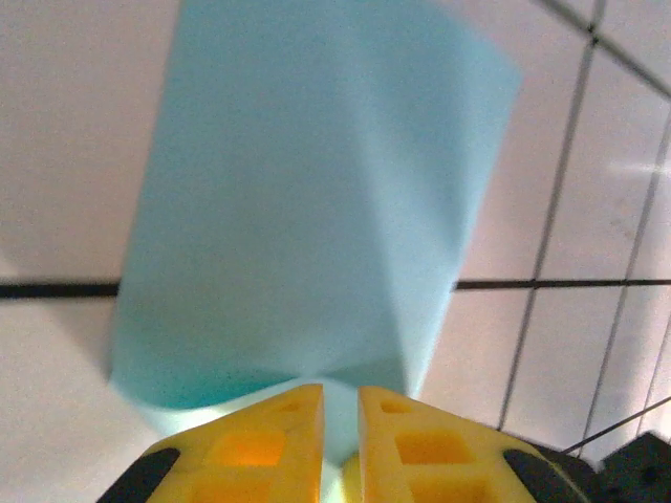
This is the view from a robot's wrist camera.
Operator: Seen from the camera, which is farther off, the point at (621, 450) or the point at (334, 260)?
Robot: The point at (621, 450).
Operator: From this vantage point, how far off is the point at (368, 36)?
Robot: Roughly 10.3 centimetres.
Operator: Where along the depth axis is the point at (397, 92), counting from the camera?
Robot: Roughly 11.1 centimetres.
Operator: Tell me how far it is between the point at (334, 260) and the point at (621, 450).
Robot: Roughly 11.9 centimetres.
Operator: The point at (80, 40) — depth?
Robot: Roughly 7.1 centimetres.
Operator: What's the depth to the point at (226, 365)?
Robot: Roughly 10.1 centimetres.
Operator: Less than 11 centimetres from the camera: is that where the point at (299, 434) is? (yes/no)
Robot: Yes.
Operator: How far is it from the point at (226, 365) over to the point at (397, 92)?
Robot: Roughly 8.3 centimetres.
